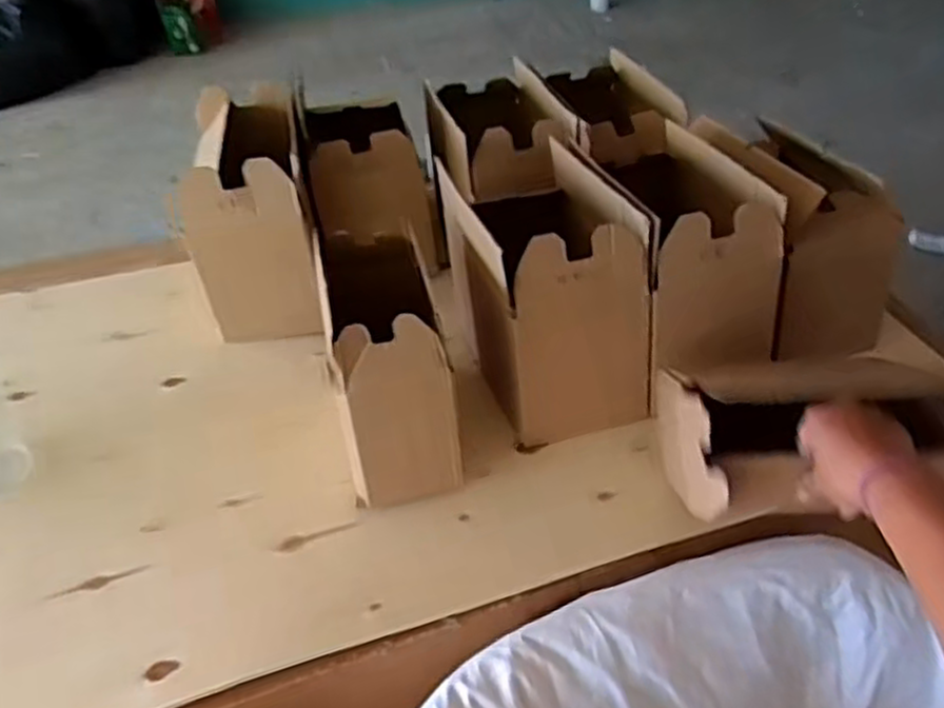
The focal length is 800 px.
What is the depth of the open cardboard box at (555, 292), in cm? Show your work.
Opposite edges: (549, 136), (549, 444)
True span ≈ 31.4 cm
Apparent span = 444 - 136 = 308 px
Distance from the camera = focal length * true span / apparent span = 800 * 31.4 / 308 = 81.6 cm
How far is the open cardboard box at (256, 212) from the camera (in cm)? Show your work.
Opposite edges: (220, 87), (248, 342)
True span ≈ 30.7 cm
Apparent span = sqrt((248 - 220)^2 + (342 - 87)^2) = 257 px
Distance from the camera = focal length * true span / apparent span = 800 * 30.7 / 257 = 95.6 cm
